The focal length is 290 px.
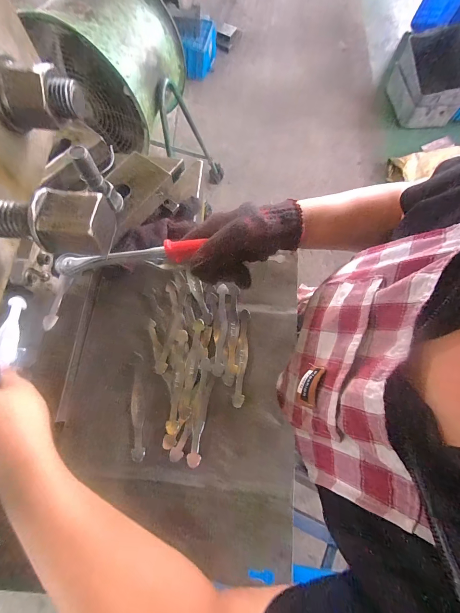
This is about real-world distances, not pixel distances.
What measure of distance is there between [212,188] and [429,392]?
58.68 inches

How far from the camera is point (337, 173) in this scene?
211.2 centimetres

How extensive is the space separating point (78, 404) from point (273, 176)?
187.9 cm

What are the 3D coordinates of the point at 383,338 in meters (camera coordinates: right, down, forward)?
(0.129, 0.027, 0.244)

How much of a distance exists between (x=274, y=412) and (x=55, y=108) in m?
0.399

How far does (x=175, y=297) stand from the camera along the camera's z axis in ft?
1.552

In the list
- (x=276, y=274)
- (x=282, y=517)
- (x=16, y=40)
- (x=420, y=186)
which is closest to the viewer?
(x=16, y=40)

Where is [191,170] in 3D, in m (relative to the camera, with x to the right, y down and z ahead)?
(-0.075, -0.265, 0.556)

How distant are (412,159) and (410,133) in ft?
1.024

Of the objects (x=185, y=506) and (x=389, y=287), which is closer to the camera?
(x=389, y=287)

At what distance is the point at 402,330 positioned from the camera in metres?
0.223

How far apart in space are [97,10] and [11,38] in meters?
0.817

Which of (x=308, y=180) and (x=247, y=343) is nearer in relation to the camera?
(x=247, y=343)

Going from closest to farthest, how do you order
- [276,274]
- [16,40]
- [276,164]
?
[16,40]
[276,274]
[276,164]

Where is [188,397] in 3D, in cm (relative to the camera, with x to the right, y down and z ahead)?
(-6.2, 13.5, 42.2)

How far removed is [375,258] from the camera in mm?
292

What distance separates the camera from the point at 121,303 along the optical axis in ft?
1.517

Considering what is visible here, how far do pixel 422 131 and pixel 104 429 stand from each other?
229.8cm

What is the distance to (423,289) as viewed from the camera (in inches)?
8.80

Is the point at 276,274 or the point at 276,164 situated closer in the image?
the point at 276,274

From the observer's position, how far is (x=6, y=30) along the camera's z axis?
19.2 cm

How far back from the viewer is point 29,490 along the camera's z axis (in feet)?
0.692

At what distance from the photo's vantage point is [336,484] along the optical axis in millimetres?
247
